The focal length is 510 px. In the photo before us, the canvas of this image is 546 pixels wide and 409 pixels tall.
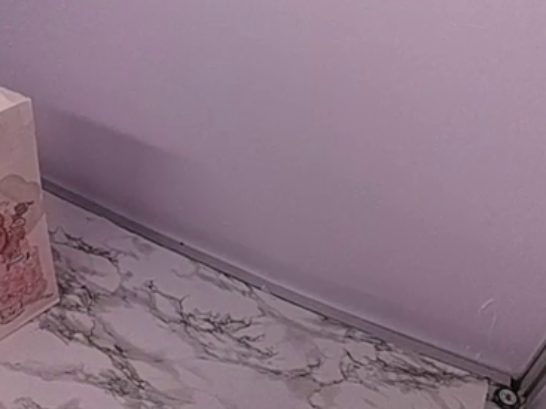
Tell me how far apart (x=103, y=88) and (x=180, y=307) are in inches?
12.95

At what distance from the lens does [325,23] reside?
536mm

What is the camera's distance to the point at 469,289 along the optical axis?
60.9 cm

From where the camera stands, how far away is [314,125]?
1.958 ft

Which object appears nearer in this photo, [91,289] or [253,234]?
[91,289]

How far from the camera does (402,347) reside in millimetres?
646

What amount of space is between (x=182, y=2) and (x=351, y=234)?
14.16 inches

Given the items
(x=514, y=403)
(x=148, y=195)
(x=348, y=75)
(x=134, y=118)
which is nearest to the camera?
(x=348, y=75)

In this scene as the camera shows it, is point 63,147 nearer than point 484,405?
No

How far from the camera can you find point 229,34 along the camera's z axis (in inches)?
23.19

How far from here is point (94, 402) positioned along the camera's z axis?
1.650ft

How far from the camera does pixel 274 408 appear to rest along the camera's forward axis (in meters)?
0.539

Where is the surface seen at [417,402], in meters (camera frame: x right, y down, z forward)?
(0.172, 0.239, 0.570)

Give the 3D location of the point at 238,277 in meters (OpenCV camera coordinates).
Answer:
(-0.048, 0.102, 0.712)

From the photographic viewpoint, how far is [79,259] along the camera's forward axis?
0.685m

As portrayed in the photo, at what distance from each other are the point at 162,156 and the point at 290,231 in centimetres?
20.9

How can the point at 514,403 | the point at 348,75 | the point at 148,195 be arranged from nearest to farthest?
the point at 348,75 < the point at 514,403 < the point at 148,195

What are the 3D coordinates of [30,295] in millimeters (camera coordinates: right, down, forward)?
(-289, 108, 559)

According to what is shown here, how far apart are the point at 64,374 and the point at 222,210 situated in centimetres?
30.9

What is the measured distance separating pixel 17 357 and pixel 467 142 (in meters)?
0.565

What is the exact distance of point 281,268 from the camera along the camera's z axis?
0.717 metres

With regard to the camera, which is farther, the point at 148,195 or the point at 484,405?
the point at 148,195
